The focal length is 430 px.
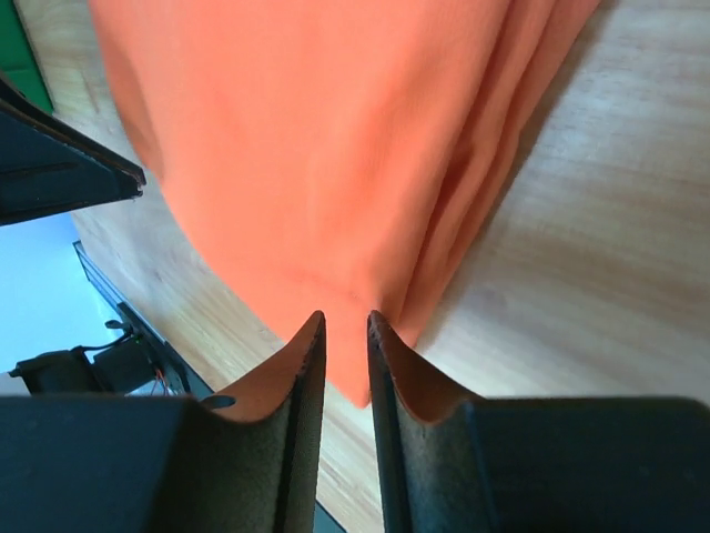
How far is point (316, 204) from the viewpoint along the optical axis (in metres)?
0.164

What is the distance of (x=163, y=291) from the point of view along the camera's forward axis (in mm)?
430

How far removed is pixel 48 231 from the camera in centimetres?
70.5

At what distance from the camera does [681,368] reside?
0.337ft

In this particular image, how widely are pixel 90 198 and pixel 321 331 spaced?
0.635 feet

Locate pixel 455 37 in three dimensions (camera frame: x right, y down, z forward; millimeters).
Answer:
(24, -52, 98)

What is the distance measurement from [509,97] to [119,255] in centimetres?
53.0

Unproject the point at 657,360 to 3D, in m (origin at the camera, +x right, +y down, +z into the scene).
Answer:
(0.077, 0.024, 0.106)

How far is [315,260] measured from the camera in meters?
0.181

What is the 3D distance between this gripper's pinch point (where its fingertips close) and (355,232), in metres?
0.032

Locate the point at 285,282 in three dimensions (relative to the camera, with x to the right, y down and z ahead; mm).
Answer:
(-31, 9, 207)

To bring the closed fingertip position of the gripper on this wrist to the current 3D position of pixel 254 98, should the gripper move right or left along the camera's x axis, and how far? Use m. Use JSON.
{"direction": "left", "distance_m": 0.038}

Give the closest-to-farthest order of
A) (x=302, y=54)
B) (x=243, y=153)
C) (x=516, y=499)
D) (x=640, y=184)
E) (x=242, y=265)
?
(x=516, y=499) → (x=640, y=184) → (x=302, y=54) → (x=243, y=153) → (x=242, y=265)

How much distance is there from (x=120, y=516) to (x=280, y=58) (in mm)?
154

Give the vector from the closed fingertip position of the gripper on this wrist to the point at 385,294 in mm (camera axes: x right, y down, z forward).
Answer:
(13, -10, 0)

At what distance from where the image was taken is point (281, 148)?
6.88 inches

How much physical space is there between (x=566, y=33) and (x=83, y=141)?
285 mm

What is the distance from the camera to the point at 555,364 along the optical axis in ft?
0.422

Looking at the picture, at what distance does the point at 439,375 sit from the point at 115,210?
451mm

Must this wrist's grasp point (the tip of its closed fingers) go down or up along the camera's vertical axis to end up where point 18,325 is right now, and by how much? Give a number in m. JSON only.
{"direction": "down", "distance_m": 0.084}

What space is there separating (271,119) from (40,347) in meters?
0.813

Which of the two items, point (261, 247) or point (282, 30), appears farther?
point (261, 247)

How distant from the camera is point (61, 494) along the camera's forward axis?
0.098 ft

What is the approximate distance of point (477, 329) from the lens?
14.6 cm

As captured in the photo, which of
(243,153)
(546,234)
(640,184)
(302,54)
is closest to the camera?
(640,184)

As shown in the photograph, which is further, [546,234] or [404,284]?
[404,284]

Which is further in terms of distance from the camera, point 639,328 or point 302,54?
point 302,54
